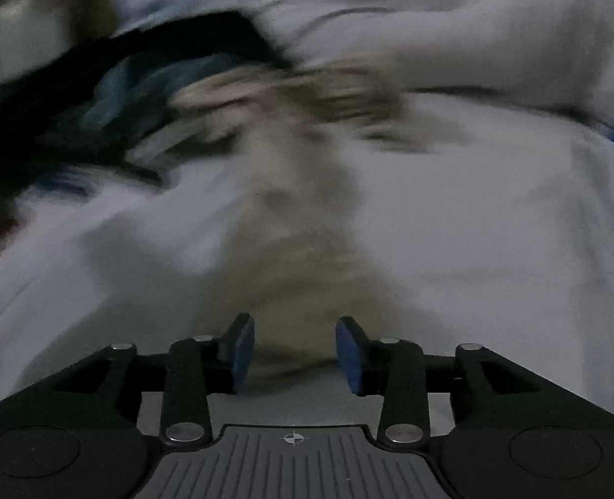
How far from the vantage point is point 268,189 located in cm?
28.5

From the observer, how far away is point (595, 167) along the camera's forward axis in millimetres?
281

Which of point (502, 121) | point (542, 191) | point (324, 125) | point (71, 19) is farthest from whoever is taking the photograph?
point (71, 19)

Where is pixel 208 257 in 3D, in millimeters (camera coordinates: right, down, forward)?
(-67, 6, 244)

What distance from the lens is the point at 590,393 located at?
159mm

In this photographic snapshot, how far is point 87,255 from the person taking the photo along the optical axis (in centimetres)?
23.8

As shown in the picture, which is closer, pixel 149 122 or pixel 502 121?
pixel 149 122

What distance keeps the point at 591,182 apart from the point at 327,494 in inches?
14.59

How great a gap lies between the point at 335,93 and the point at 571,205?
0.973 feet

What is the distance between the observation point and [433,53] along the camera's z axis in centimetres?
53.8

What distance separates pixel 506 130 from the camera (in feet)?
1.597

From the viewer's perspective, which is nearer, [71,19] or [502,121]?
[502,121]

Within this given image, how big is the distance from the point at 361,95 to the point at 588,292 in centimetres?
30.8

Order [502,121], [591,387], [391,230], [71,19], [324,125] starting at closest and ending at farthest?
[591,387] → [391,230] → [324,125] → [502,121] → [71,19]

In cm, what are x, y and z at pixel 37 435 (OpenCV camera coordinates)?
(-4.4, 3.1, 4.3)

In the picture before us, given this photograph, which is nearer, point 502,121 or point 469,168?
point 469,168

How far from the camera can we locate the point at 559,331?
7.81 inches

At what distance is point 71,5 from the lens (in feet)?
2.977

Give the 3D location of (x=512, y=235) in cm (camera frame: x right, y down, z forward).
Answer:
(17.5, -1.0, 28.0)

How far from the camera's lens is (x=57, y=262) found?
228 mm

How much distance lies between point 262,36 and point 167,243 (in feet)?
1.642

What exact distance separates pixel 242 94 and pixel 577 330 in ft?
1.187
